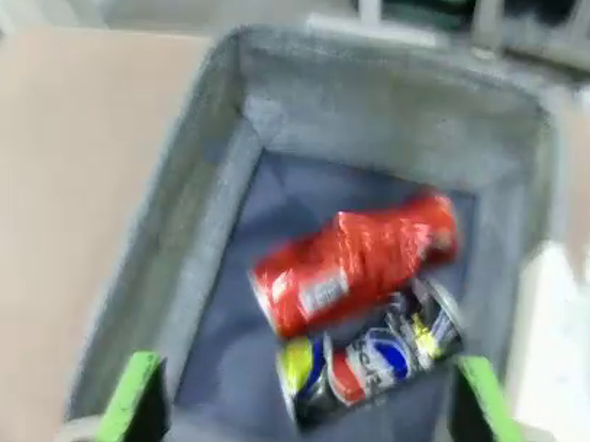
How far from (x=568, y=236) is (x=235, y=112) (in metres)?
0.261

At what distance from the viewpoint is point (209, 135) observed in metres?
0.345

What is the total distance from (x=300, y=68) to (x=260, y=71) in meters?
0.030

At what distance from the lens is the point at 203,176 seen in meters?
0.355

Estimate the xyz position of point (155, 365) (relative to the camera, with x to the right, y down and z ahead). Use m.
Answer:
(-0.035, 0.037, 0.126)

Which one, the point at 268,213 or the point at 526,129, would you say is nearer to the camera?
the point at 526,129

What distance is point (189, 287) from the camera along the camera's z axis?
348mm

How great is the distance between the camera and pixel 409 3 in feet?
4.983

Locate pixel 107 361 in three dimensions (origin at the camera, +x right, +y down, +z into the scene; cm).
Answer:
(-10.3, 7.8, 27.1)

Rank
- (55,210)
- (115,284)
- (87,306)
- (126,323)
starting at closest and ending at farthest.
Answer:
(115,284) < (126,323) < (87,306) < (55,210)

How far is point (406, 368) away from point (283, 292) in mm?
87

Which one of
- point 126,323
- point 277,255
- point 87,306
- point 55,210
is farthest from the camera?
point 55,210

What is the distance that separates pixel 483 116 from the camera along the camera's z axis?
0.340 meters

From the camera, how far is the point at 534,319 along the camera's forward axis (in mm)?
243

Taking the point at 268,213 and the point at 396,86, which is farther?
the point at 268,213

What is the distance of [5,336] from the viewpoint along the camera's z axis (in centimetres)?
36.1

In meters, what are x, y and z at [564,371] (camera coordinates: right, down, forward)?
(0.141, 0.077, 0.242)

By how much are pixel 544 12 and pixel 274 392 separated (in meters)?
1.444

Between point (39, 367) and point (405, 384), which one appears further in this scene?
point (39, 367)

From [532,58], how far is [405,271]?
1.428 meters

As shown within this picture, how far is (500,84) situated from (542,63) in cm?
135.6

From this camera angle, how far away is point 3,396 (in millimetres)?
341

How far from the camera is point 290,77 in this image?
14.05 inches
